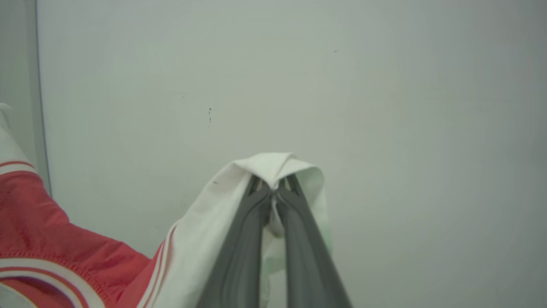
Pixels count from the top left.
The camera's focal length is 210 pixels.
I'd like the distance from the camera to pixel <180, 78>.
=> Close to 22.8 inches.
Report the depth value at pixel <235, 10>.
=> Maybe 19.8 inches.
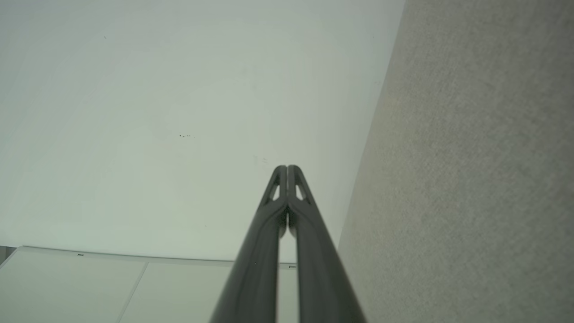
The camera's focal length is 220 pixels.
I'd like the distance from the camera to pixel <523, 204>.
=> Close to 5.0 inches.
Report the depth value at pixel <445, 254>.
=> Maybe 7.4 inches.
